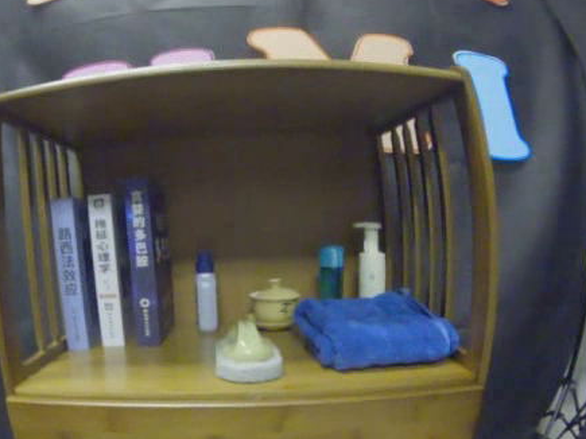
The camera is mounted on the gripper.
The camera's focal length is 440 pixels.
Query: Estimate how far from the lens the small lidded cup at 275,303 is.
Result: Roughly 66.7 centimeters.
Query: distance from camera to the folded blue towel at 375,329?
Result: Approximately 49.9 centimeters.
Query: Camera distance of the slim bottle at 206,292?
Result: Somewhere near 66.3 centimeters.
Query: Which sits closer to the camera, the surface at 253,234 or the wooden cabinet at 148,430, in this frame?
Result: Looks like the wooden cabinet at 148,430.
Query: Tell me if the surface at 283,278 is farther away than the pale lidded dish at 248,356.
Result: yes
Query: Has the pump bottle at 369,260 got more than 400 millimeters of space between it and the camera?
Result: yes
